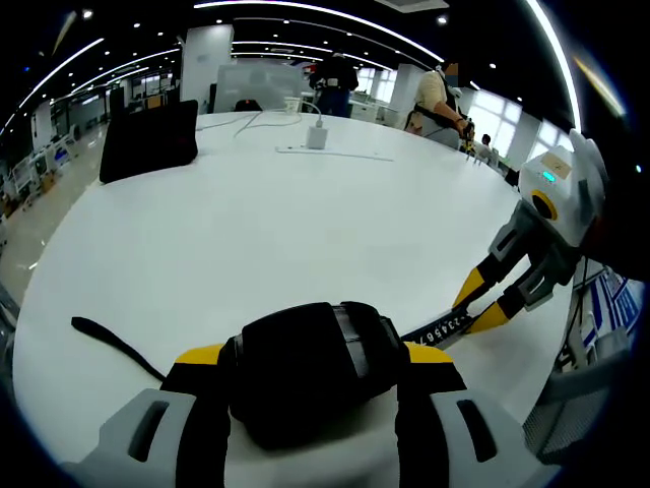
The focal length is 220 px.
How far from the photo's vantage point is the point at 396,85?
14.382 ft

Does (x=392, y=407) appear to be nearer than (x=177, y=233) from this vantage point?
Yes

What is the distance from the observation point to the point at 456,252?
0.269m

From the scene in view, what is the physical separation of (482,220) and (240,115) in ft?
2.940

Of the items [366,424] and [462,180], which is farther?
[462,180]

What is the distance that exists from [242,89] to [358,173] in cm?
87.8

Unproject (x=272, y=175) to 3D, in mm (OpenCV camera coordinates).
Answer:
(-77, -118, 331)

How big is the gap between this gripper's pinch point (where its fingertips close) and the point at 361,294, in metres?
0.085

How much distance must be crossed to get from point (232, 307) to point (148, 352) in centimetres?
8.3

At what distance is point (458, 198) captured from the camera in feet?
1.435

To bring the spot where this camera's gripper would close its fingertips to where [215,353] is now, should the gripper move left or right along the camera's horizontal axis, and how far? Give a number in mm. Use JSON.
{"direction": "left", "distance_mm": 52}

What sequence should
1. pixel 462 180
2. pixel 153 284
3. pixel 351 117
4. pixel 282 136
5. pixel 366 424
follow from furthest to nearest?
pixel 351 117 → pixel 462 180 → pixel 282 136 → pixel 153 284 → pixel 366 424

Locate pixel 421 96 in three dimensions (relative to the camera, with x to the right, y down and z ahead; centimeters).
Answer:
(71.4, -106.0, 109.9)

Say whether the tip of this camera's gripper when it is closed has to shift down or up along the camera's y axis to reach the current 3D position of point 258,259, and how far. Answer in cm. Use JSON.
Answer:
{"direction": "up", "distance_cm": 4.7}

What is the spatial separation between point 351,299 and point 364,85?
677.4 cm

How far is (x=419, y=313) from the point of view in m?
0.185

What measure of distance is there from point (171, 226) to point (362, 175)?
337 mm

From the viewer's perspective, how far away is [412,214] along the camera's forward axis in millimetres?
320

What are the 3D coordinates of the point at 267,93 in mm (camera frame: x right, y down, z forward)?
(-262, -774, 849)

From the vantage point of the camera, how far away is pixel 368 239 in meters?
0.252

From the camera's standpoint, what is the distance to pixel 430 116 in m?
1.141

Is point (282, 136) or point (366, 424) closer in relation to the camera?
point (366, 424)

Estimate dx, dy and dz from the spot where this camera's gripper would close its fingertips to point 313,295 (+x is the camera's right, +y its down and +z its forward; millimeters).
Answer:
(-9, -17, 67)

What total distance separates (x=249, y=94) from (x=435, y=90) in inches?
45.40

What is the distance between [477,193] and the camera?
530 mm

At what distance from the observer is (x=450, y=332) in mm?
155

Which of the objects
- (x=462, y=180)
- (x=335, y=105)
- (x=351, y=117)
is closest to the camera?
(x=462, y=180)
